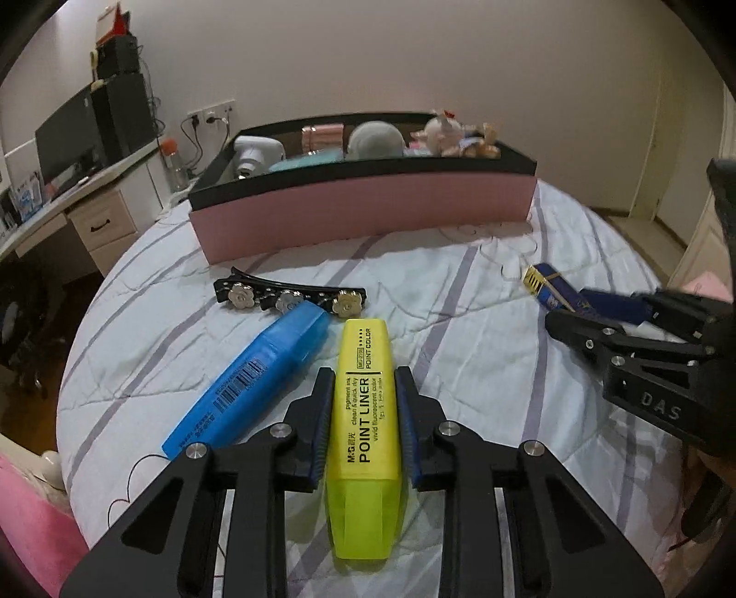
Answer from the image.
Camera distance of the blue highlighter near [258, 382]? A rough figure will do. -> 110 millimeters
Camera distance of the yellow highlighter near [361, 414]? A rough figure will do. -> 95 millimeters
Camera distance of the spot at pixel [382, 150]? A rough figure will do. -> 211 millimeters
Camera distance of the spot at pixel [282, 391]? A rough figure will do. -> 119 millimeters
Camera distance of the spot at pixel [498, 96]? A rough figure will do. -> 1112 millimeters
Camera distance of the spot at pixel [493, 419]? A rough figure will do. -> 106 millimeters
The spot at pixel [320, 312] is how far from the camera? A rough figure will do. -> 136 millimeters
